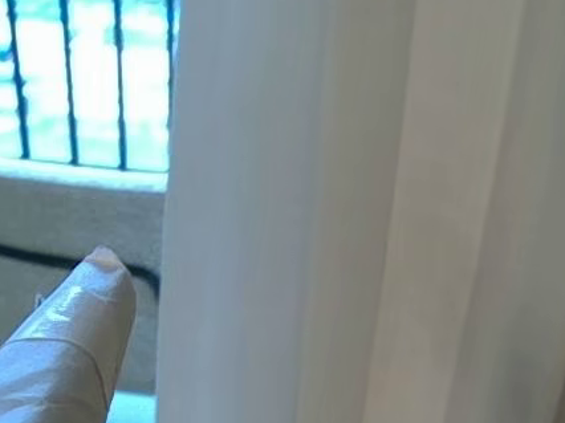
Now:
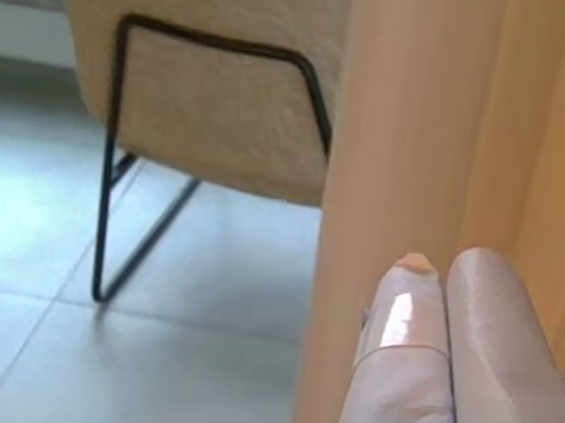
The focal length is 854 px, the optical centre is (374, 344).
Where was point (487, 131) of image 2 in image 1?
out of view
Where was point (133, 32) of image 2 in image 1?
out of view
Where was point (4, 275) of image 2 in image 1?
out of view
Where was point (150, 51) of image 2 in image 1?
out of view
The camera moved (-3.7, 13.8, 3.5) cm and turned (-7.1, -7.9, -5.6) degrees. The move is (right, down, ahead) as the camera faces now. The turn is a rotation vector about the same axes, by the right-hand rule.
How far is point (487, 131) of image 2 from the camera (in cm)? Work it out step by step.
Same point in image 1: out of view, so can't triangulate
Estimated depth ≈ 38.4 cm
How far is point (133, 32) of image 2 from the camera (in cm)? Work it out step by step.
Same point in image 1: out of view, so can't triangulate
Estimated depth ≈ 136.7 cm
